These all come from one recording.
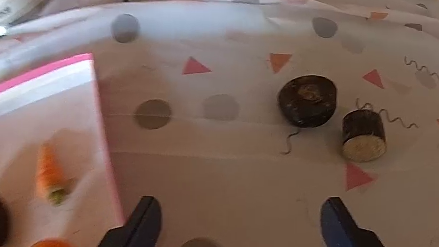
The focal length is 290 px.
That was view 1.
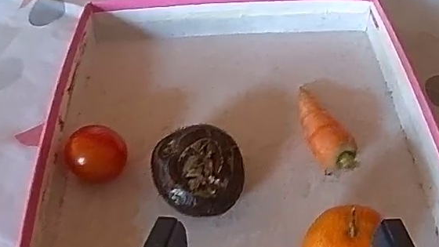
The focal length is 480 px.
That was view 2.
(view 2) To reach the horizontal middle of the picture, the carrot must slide left.
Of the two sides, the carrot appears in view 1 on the left.
